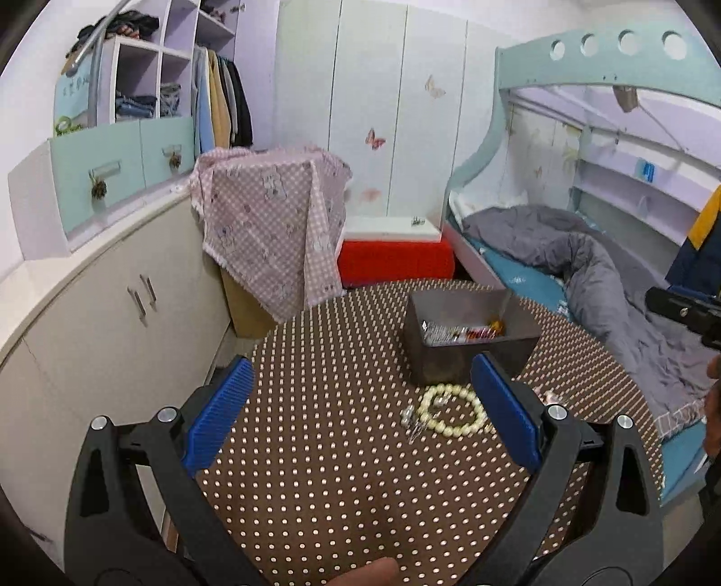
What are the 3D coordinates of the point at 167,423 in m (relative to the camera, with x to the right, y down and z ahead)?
(-0.056, 0.041, 0.057)

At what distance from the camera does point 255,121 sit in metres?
1.297

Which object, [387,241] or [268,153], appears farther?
[387,241]

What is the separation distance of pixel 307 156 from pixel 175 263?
0.637 metres

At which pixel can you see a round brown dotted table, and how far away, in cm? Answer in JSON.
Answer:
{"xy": [343, 451], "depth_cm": 21.1}

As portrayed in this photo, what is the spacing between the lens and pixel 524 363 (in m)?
0.274

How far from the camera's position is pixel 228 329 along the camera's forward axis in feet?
4.044

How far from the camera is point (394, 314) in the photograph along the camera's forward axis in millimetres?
389

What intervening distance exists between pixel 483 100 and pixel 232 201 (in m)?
1.575

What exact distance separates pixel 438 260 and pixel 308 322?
4.291ft

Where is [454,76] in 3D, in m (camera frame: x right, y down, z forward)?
(0.569, -1.240, 1.303)

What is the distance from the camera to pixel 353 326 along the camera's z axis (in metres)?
0.364

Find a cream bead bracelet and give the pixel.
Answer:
(453, 408)

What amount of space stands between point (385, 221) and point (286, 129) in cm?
83.0

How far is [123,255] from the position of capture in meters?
0.501

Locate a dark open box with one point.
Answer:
(469, 336)

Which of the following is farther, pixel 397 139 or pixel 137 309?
pixel 397 139

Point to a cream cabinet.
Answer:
(113, 293)

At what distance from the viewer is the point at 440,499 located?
169mm

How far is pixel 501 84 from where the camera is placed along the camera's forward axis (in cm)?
125.6

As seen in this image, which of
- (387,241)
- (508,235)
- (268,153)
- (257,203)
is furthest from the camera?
(387,241)
